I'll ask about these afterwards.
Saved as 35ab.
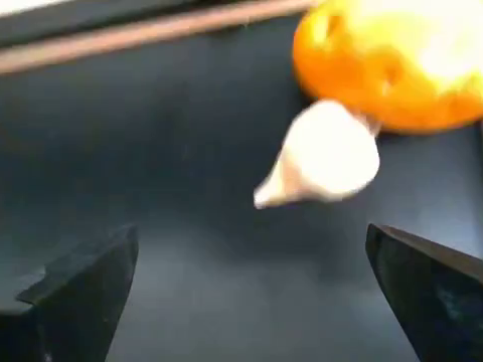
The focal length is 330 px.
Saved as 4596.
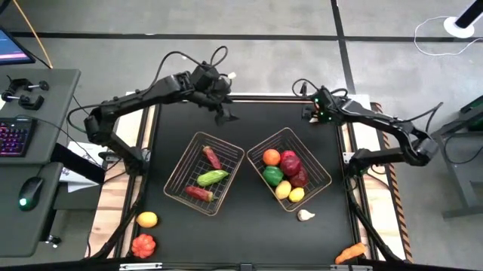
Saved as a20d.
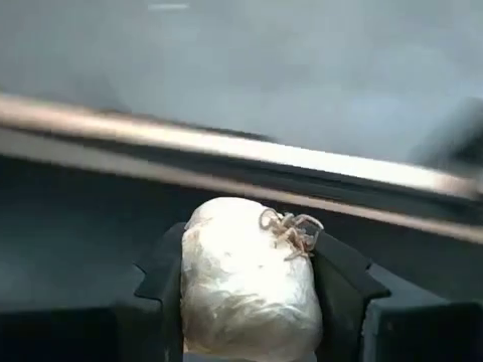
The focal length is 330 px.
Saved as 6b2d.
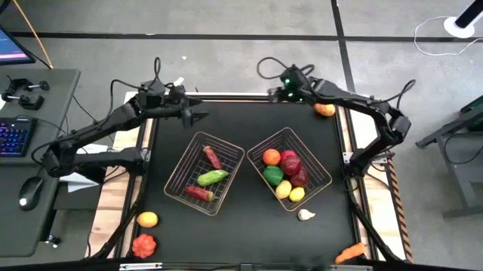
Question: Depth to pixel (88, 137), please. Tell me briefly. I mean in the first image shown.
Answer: Close to 208 millimetres.

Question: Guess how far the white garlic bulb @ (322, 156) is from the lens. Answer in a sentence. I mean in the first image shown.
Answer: It's roughly 152 millimetres from the lens.

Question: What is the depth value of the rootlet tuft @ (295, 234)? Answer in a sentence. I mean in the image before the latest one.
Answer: I'd say 91 millimetres.

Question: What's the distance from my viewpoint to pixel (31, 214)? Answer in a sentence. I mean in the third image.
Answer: The camera is 311 millimetres from pixel (31, 214).

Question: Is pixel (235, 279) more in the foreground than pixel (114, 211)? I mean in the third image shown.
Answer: yes

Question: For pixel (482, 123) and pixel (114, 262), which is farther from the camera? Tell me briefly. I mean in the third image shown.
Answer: Farther: pixel (114, 262)

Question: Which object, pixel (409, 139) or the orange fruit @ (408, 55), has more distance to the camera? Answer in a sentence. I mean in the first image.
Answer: Pixel (409, 139) lies farther out.

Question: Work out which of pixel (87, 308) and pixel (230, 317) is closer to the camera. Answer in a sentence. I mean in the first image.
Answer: The nearer one is pixel (87, 308).

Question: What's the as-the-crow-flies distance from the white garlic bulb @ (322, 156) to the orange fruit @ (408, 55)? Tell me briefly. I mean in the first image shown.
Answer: About 53 millimetres, straight-line.

